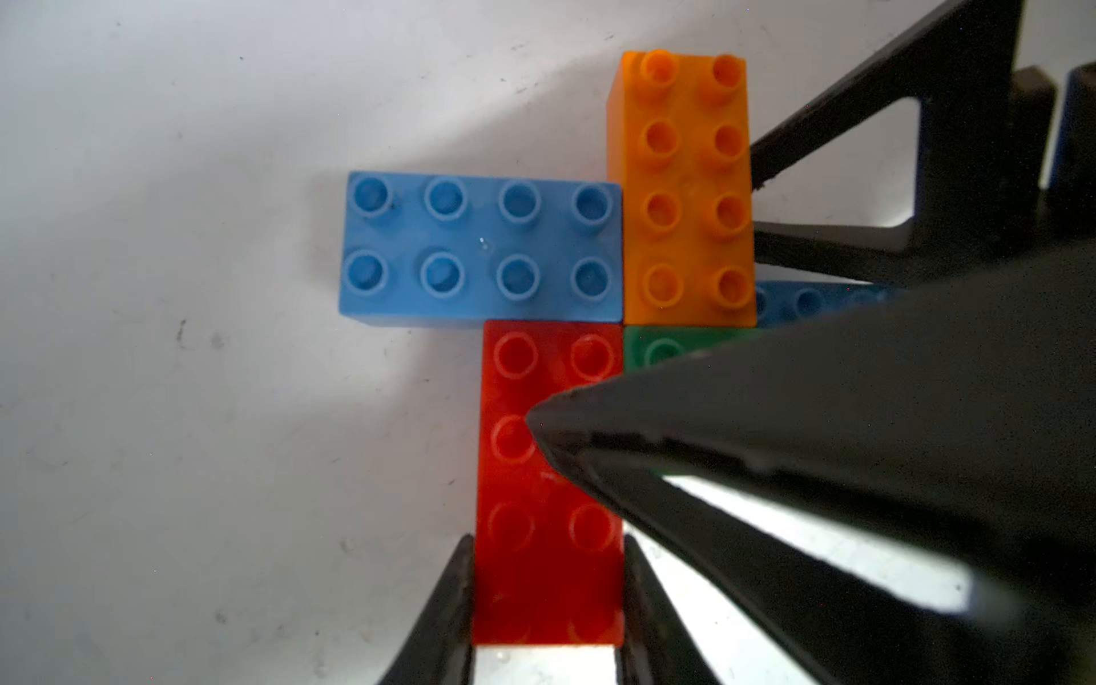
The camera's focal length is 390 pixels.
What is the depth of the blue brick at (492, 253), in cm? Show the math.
True size ~ 6.2 cm
Opposite edges: (342, 247), (621, 259)
Size in pixels = sqrt((621 - 342)**2 + (259 - 247)**2) = 279 px
Distance from the camera = focal length * true size / size in pixels = 390 * 6.2 / 279 = 8.7 cm
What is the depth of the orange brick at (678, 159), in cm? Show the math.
True size ~ 6.0 cm
Opposite edges: (675, 54), (685, 325)
Size in pixels = sqrt((685 - 675)**2 + (325 - 54)**2) = 271 px
Distance from the camera = focal length * true size / size in pixels = 390 * 6.0 / 271 = 8.6 cm
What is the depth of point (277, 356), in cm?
11.7
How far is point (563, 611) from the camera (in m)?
0.079
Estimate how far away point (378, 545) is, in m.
0.115
